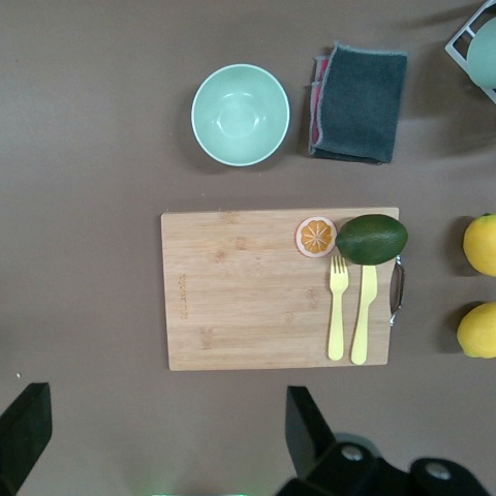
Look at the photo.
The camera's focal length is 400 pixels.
**Question:** how far is the cutting board at <250, 300> in front of gripper along the direction its pointing
Give it in m. Digits only.
**Answer:** 0.407

**Question:** What is the projected distance from the fingertips to the mint green bowl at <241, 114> along the approach direction, in m? Digits only.
**Answer:** 0.385

**Question:** Q: in the gripper's own frame, how should the end effector translate to align with the mint green bowl, in m? Digits only. Use signs: + is left and down.
**Answer:** (-0.070, -0.195)

**Question:** The cutting board at <250, 300>: left or right of the hand?
**Answer:** right

